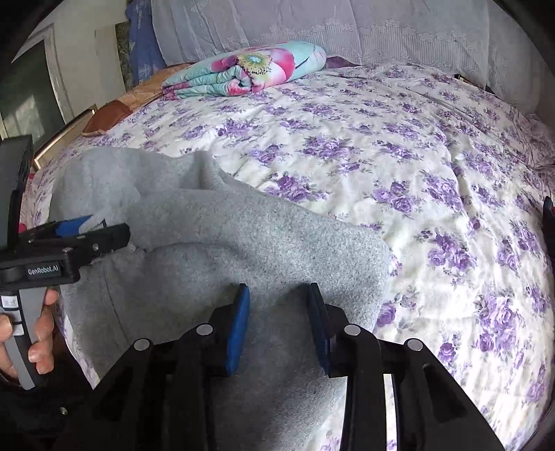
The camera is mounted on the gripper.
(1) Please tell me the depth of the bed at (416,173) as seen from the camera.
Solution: Its depth is about 20.5 centimetres.
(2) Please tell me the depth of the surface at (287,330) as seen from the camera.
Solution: Its depth is about 10.0 centimetres.
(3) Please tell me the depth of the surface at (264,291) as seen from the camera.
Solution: Its depth is about 11.2 centimetres.
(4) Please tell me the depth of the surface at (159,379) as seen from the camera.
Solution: Its depth is about 5.4 centimetres.
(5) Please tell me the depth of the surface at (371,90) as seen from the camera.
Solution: Its depth is about 45.1 centimetres.
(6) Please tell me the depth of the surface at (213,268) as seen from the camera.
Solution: Its depth is about 12.1 centimetres.
